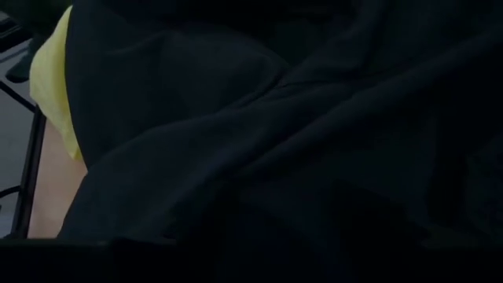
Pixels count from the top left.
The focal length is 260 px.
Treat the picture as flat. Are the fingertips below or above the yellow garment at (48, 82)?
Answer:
In the picture, the fingertips are below the yellow garment at (48, 82).
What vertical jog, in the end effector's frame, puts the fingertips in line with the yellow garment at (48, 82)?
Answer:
The gripper's vertical error to the yellow garment at (48, 82), expressed in its own frame, is 2.8 centimetres up.
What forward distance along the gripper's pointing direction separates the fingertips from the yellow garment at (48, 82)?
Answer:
11.8 centimetres from the fingertips.
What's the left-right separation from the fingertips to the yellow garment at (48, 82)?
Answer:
For the yellow garment at (48, 82): 18.1 centimetres to the left.
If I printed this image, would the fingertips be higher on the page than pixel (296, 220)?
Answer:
Yes.
